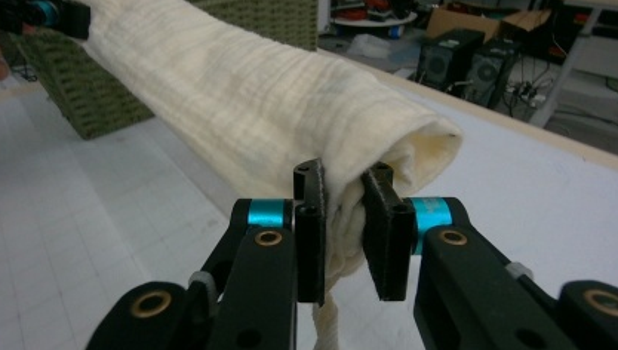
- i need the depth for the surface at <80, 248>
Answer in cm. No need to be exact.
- 25 cm.
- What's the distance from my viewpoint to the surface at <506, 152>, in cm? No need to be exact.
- 35 cm.
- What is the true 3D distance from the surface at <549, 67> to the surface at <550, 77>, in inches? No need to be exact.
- 9 in.
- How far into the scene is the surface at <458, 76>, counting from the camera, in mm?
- 1631 mm.
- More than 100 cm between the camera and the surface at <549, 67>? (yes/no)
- Yes.
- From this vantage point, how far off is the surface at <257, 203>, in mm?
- 85 mm.
